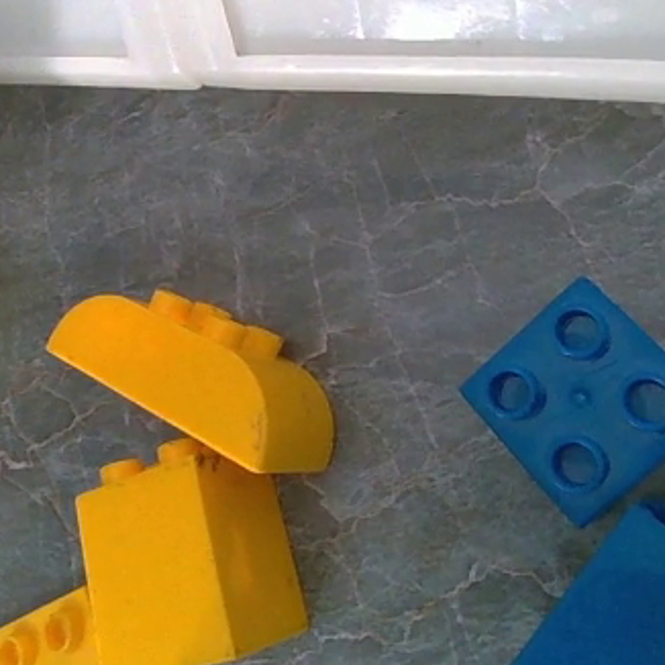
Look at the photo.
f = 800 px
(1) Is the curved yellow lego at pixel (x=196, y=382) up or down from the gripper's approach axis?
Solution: Down
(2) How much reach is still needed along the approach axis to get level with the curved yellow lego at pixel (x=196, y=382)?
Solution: Around 64 mm
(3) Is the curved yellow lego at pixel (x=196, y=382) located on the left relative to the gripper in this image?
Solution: Yes
